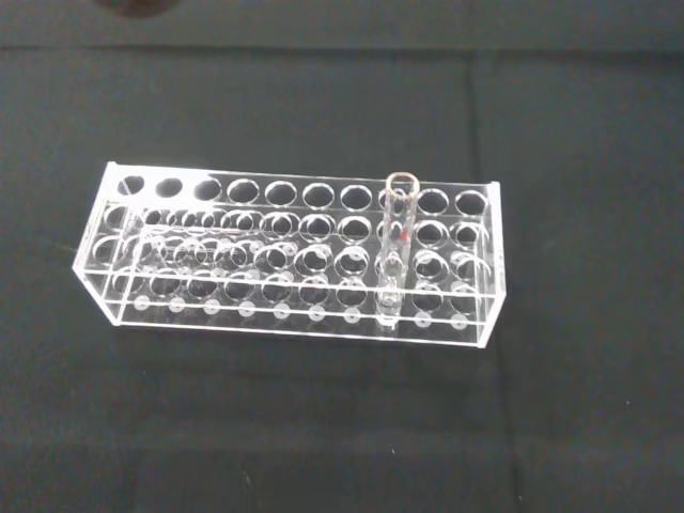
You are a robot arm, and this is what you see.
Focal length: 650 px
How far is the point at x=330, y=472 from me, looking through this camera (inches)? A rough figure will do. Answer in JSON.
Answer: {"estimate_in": 15}
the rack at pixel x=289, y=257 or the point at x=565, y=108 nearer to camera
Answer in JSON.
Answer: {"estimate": "rack at pixel x=289, y=257"}
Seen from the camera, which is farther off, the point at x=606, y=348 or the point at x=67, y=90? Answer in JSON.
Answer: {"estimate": "point at x=67, y=90"}
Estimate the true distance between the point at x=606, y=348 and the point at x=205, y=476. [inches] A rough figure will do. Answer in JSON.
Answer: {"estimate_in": 10}
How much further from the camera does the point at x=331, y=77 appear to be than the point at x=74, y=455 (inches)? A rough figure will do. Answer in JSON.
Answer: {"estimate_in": 7}
